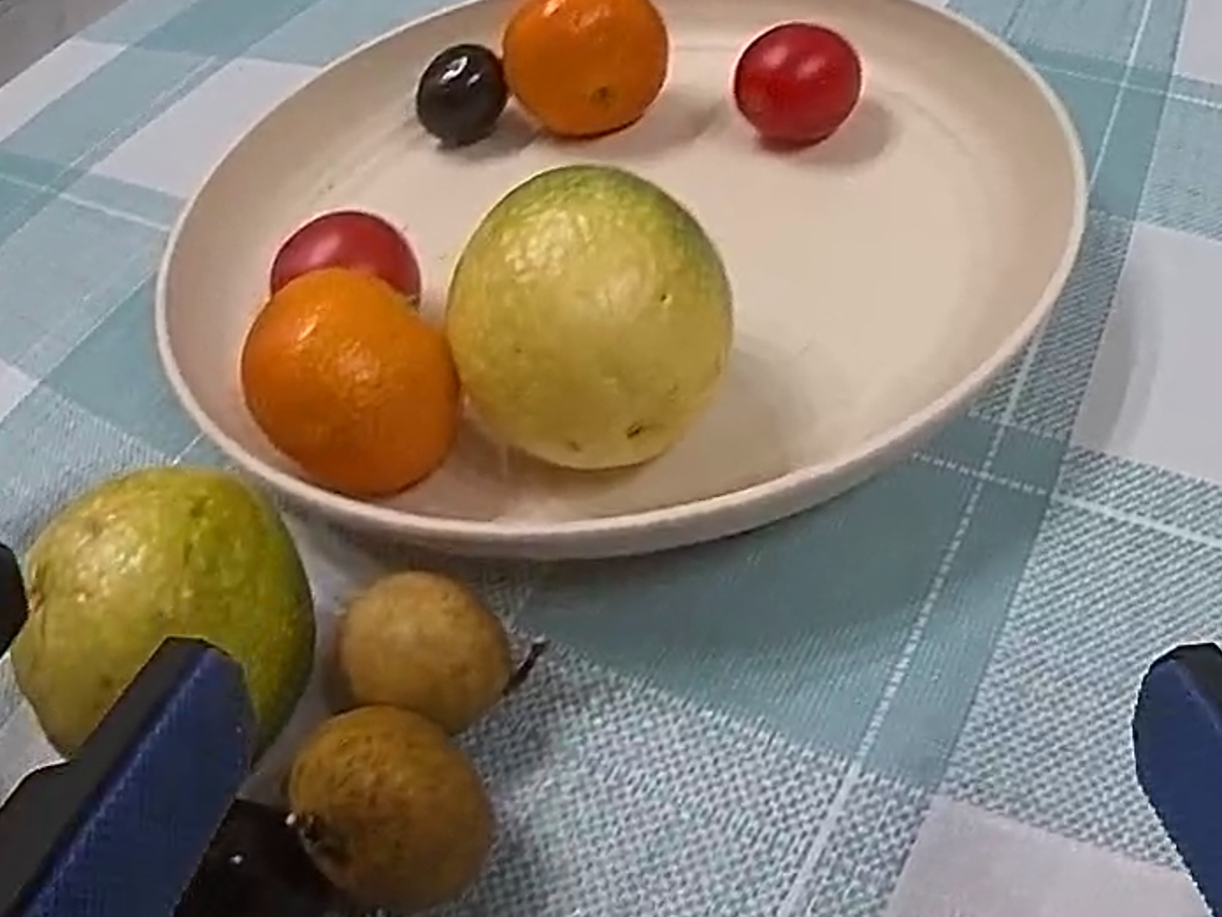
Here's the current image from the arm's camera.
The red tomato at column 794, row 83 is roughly 1.2 inches across.
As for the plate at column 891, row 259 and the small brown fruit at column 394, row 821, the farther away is the plate.
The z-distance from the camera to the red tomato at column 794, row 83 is 9.6 inches.
